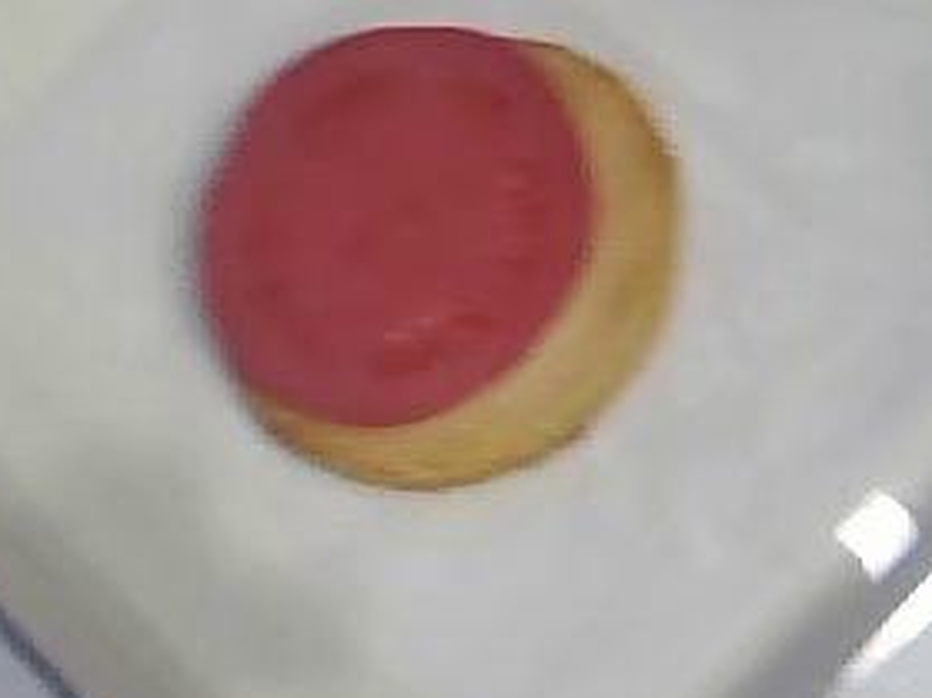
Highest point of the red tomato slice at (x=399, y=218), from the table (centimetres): 2.7
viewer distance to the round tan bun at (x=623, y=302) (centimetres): 32.5
